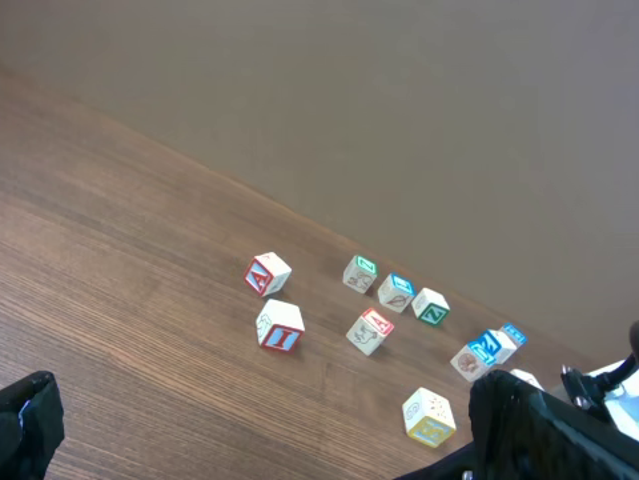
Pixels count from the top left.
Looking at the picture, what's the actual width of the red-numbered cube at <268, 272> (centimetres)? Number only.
3.8
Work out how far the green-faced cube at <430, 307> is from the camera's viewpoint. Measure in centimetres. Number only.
52.5
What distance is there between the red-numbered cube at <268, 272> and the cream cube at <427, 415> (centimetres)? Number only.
18.2
